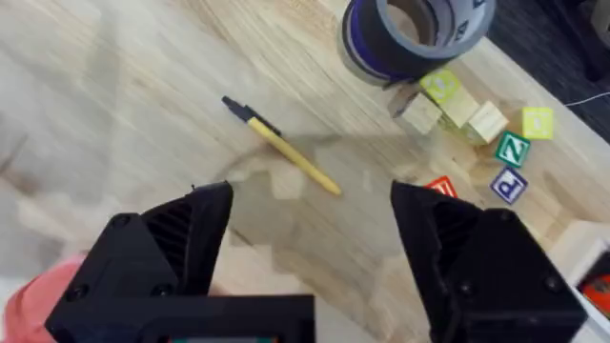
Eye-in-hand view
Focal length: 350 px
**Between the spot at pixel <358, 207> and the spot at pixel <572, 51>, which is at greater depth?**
The spot at pixel <572, 51>

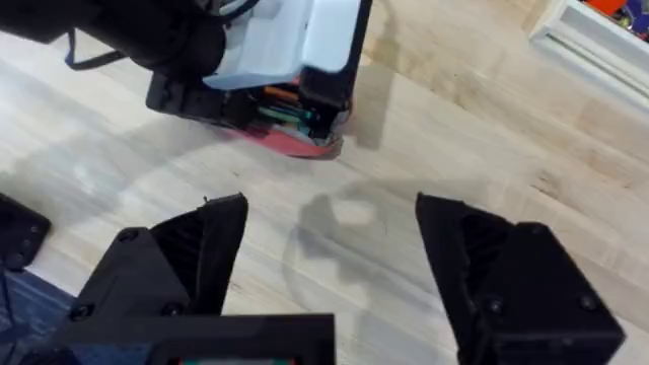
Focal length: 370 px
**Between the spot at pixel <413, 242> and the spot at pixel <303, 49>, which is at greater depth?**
The spot at pixel <413, 242>

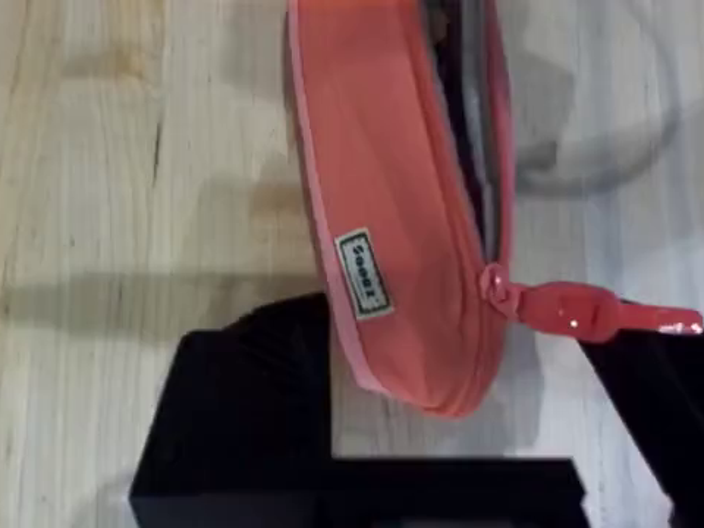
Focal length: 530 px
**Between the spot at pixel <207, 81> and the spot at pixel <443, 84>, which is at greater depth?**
The spot at pixel <207, 81>

